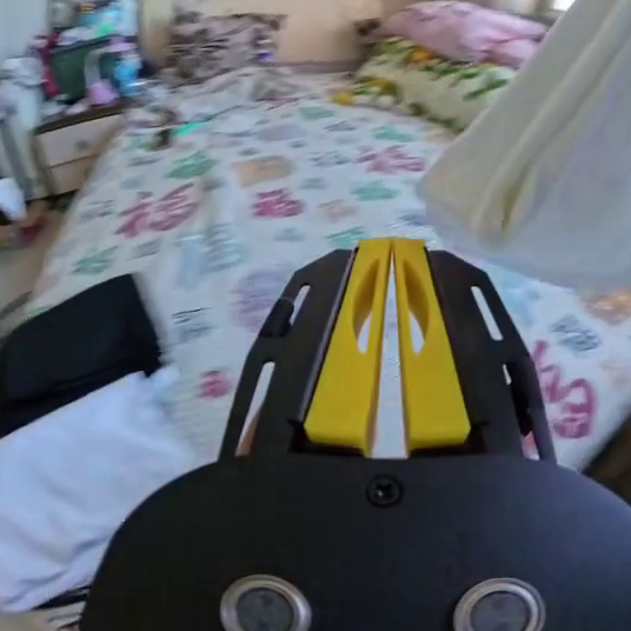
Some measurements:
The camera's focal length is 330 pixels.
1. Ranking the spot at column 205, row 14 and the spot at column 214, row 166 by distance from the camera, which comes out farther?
The spot at column 205, row 14
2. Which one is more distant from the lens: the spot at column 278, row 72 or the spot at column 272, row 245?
The spot at column 278, row 72
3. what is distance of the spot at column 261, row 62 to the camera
1.414 meters
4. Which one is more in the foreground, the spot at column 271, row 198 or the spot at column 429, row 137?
The spot at column 271, row 198
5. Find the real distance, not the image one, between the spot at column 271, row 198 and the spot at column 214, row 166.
0.253 meters
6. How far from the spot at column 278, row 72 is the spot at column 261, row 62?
0.212 meters
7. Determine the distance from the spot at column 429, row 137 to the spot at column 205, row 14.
1.448 meters
